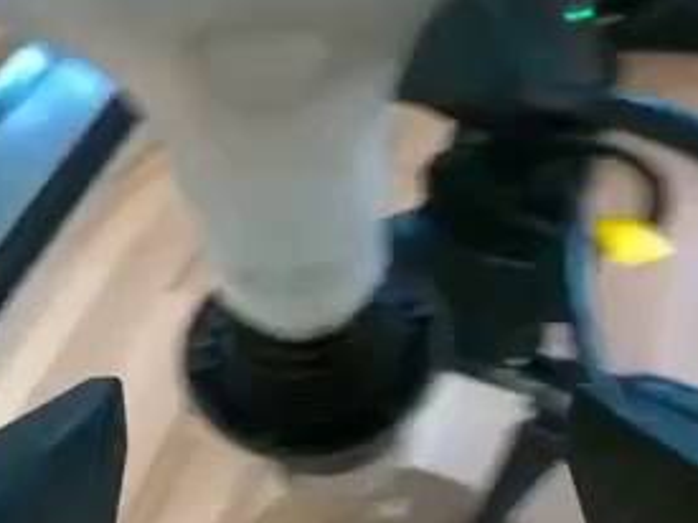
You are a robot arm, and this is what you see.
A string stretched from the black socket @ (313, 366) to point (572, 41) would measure 12.8 cm.
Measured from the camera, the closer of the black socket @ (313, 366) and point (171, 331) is the black socket @ (313, 366).
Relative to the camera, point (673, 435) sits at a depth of 9.0 cm.
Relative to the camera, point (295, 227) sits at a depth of 15.7 cm.
